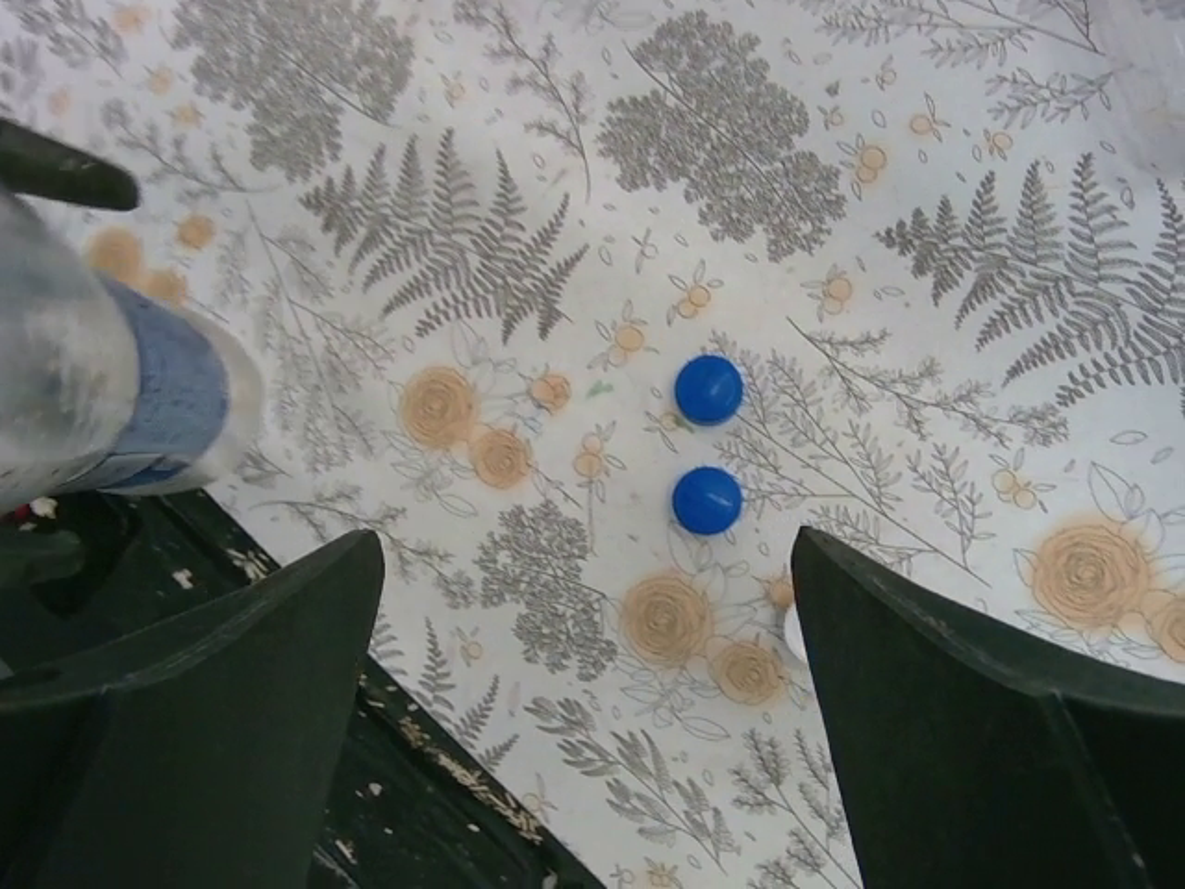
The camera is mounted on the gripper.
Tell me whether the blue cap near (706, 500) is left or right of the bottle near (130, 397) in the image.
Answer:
Right.
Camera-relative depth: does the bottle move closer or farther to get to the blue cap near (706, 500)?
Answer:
Farther.
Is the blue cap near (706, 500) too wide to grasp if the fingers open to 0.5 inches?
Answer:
Yes.
